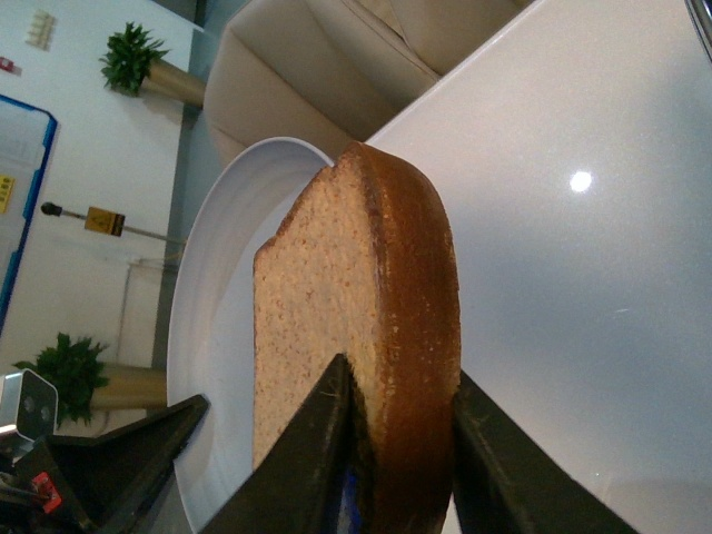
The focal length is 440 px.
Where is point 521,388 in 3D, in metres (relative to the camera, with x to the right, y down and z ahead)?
(0.138, 0.098, 0.369)

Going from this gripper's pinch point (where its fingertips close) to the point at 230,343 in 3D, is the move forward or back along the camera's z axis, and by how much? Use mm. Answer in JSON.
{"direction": "forward", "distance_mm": 165}

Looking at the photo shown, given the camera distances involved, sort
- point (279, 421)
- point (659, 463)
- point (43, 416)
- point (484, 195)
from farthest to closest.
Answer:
point (484, 195), point (659, 463), point (43, 416), point (279, 421)

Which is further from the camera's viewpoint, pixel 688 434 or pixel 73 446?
pixel 688 434

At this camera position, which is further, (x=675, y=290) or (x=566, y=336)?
(x=566, y=336)

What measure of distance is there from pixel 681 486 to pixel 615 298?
0.417ft

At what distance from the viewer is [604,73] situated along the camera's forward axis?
0.378m

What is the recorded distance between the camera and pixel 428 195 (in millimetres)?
94

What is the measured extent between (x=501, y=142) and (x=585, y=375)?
238 mm

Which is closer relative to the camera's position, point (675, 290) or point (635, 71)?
point (675, 290)

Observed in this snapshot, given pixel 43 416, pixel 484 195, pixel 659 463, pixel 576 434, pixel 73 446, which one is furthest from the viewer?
pixel 484 195

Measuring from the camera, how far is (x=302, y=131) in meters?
0.781

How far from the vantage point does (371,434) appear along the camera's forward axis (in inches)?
3.16

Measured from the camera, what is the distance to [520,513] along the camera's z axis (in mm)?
61

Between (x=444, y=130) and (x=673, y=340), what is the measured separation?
1.052ft

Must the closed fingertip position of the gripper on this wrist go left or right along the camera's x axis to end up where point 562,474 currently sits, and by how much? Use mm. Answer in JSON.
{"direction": "right", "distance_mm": 23}

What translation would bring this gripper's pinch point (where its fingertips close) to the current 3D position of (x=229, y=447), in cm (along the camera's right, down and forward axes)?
(-8.0, 7.7, 15.0)

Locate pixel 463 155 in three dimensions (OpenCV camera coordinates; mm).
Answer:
(117, -127, 480)

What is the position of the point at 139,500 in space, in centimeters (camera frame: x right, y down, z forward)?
(-11.2, 11.8, 22.7)

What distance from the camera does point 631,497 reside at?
11.52 inches

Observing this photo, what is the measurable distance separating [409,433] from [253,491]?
29mm

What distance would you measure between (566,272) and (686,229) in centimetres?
8.6

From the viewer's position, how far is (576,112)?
0.389 metres

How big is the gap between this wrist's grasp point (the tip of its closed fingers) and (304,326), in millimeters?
46

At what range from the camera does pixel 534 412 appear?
357 mm

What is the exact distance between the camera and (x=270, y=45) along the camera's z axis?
2.194ft

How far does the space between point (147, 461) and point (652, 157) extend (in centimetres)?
40.0
